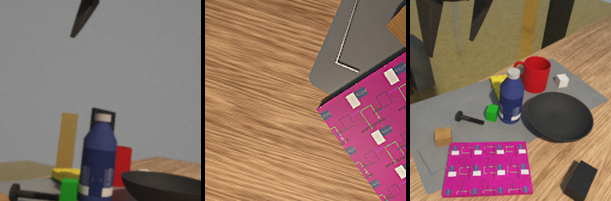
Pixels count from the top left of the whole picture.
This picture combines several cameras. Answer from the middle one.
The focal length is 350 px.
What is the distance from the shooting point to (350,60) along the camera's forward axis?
1.311 ft

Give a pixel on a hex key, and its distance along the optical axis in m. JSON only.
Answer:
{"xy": [346, 35], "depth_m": 0.392}

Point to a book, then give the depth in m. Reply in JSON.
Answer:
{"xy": [403, 140], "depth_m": 0.390}

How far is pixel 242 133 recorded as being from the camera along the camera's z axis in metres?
0.47

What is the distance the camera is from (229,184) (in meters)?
0.50

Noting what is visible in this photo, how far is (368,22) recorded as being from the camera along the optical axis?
38.2cm

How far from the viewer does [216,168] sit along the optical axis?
1.650ft
